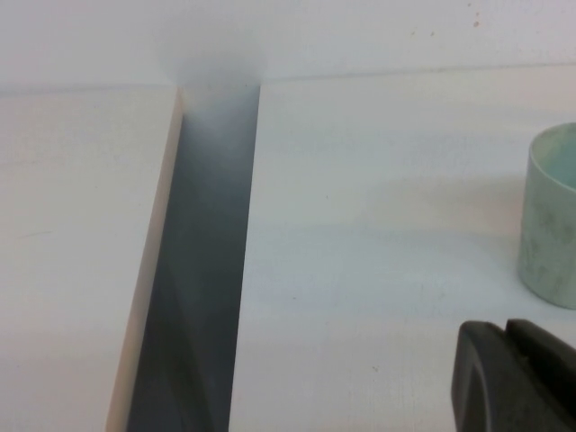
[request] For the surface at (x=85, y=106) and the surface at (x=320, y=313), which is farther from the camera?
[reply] the surface at (x=85, y=106)
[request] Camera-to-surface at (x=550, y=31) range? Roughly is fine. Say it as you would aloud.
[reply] five hundred sixty-seven millimetres
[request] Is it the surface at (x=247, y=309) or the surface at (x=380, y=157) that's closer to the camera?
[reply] the surface at (x=247, y=309)
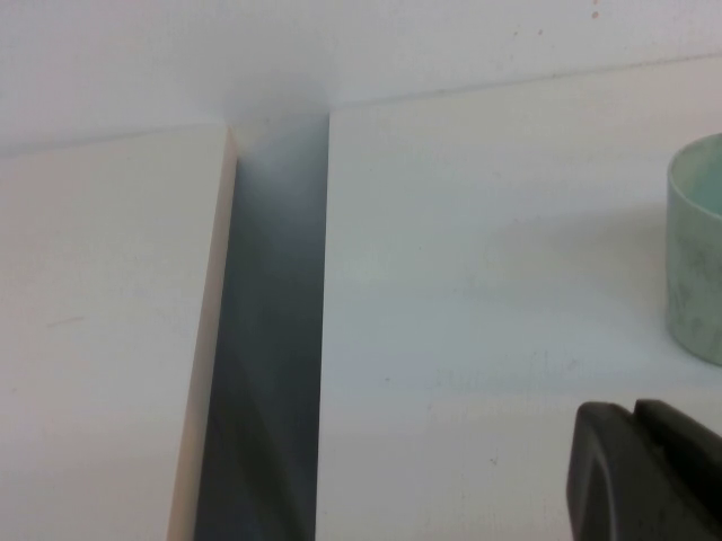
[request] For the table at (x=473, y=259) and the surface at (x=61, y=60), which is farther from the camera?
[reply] the surface at (x=61, y=60)
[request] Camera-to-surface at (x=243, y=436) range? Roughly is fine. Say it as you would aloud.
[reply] eight hundred thirty-six millimetres
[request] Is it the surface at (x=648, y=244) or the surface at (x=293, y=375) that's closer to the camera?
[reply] the surface at (x=648, y=244)
